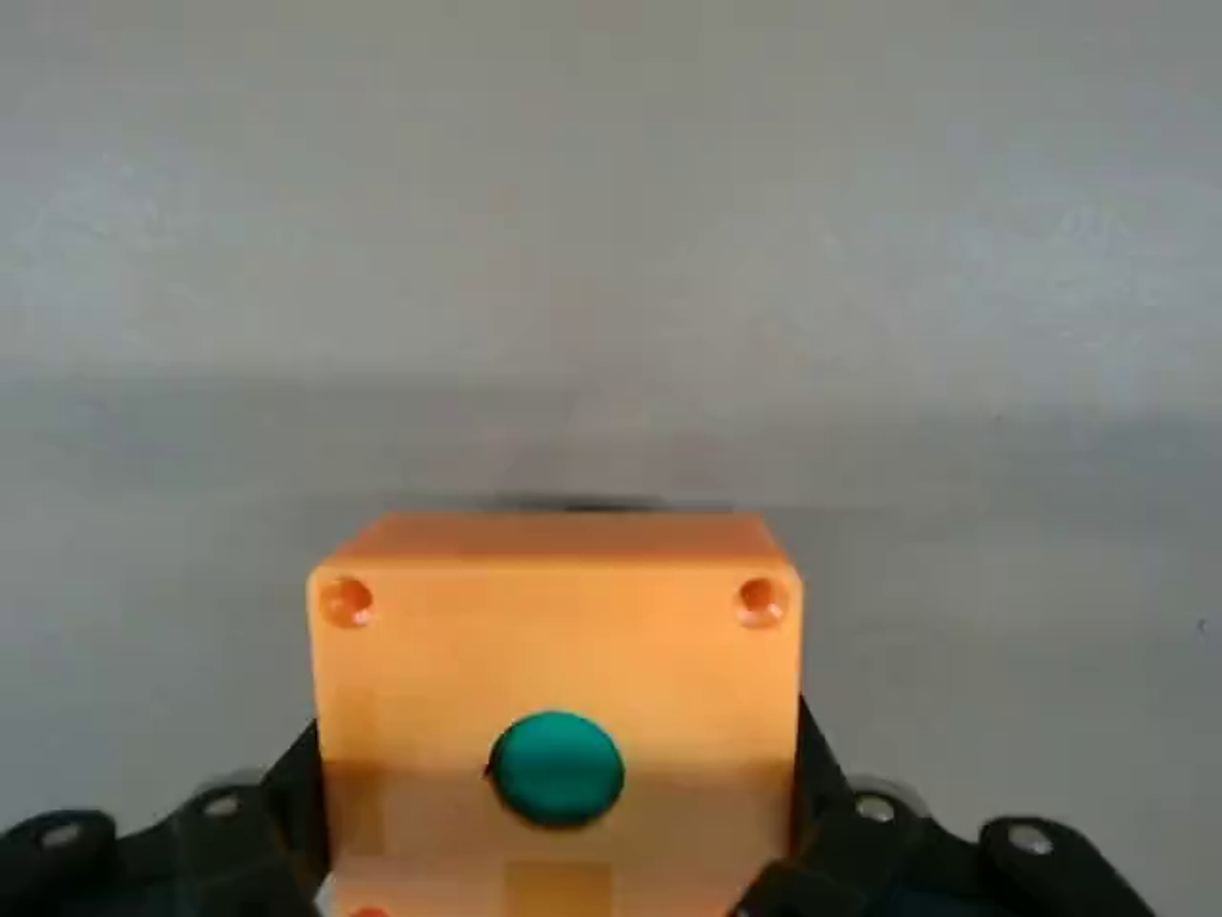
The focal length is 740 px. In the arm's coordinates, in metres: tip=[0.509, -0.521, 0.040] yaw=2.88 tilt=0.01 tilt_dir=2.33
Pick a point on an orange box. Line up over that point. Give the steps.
Orange box: pixel (554, 650)
Where the gripper would land: (575, 709)
Gap right in the image ≈ 0.000 m
Gap up in the image ≈ 0.028 m
Image right, in the arm's axes = (cos(yaw), sin(yaw)) = (cos(2.88), sin(2.88)) = (-0.966, 0.259)
Image up, in the arm's axes = (-sin(yaw), cos(yaw)) = (-0.259, -0.966)
Move = gap right * image right + gap up * image up = 0.000 * (-0.966, 0.259) + 0.028 * (-0.259, -0.966) = (-0.007, -0.027) m
Target = tip + move = (0.509, -0.521) + (-0.007, -0.027) = (0.502, -0.548) m
Length of the move = sqrt((-0.007)^2 + (-0.027)^2) = 0.028 m
Lined up to begin with (within 0.02 m)? 0.028 >= 0.02, so no
